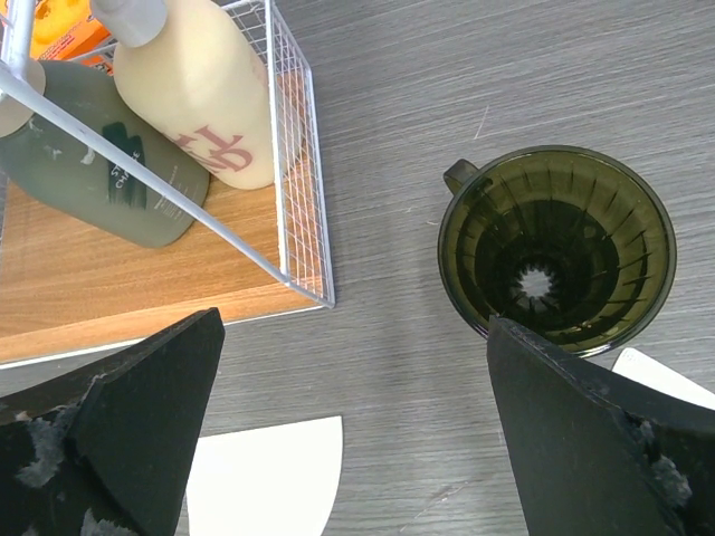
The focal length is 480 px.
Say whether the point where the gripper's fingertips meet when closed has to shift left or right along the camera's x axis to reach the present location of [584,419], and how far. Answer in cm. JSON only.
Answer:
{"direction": "right", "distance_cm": 4.3}

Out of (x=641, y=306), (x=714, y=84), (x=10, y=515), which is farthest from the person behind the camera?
(x=714, y=84)

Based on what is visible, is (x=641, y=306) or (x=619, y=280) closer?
(x=641, y=306)

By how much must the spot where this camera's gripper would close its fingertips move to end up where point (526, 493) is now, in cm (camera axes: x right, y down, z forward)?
(4.3, 3.6, -3.6)

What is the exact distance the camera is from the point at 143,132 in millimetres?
297

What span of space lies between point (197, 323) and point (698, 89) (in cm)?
34.2

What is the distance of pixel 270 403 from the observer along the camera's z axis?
331 mm

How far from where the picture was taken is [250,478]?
322 millimetres

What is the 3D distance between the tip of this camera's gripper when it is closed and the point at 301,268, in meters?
0.193

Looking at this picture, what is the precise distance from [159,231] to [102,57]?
149 millimetres

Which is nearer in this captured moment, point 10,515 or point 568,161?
point 10,515

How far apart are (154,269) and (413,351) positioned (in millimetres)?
207

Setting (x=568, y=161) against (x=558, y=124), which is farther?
(x=558, y=124)

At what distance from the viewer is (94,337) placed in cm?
37.1

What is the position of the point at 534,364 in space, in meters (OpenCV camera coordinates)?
(0.040, 0.022, 0.109)

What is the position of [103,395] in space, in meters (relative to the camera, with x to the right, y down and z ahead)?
(-0.044, 0.022, 0.084)

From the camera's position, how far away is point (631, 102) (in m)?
0.316

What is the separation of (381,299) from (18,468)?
0.895 feet

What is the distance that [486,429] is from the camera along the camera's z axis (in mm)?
291

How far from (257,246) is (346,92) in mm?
140

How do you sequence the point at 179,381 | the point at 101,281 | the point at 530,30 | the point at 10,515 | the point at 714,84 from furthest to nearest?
the point at 101,281 → the point at 530,30 → the point at 714,84 → the point at 179,381 → the point at 10,515

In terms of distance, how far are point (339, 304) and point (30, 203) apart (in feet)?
0.990

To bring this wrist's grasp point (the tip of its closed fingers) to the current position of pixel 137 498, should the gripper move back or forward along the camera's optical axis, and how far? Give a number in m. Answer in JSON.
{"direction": "back", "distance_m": 0.053}

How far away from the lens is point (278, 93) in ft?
1.046

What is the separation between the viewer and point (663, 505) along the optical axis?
6.3 cm

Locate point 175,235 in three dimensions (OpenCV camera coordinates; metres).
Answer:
(-0.136, -0.025, 0.361)

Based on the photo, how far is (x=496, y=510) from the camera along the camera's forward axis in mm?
278
